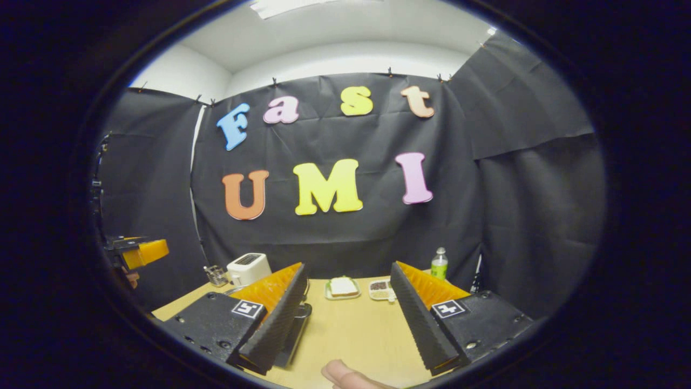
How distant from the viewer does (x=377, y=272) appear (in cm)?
89.0

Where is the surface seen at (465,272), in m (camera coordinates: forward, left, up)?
(0.828, -0.759, -0.540)

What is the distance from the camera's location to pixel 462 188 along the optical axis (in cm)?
84.9

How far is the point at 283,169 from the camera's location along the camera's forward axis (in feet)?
3.082

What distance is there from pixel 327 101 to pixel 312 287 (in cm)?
120.0

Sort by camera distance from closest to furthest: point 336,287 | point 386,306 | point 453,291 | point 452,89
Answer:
point 453,291
point 386,306
point 336,287
point 452,89

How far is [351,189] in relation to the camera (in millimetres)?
929

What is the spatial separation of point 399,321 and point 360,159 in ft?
2.867

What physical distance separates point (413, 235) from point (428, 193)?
278 mm

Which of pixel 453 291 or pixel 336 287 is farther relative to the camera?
pixel 336 287

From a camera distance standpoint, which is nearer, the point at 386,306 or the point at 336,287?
the point at 386,306

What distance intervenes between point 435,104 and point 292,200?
3.812ft

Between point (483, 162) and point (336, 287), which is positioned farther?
point (483, 162)

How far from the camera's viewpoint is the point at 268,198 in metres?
0.916

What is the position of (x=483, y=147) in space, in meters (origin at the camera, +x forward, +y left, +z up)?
(0.730, -0.793, 0.333)

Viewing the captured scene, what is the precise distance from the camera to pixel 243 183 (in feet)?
2.917

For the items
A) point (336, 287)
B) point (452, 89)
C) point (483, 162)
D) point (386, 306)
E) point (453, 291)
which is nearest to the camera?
point (453, 291)

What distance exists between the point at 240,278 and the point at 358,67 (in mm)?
1741

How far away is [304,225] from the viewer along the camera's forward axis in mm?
915

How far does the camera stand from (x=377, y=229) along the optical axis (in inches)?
35.12

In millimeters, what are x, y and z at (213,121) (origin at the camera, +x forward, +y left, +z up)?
(859, 976, 640)

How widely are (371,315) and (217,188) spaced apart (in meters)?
1.090

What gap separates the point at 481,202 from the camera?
2.679ft
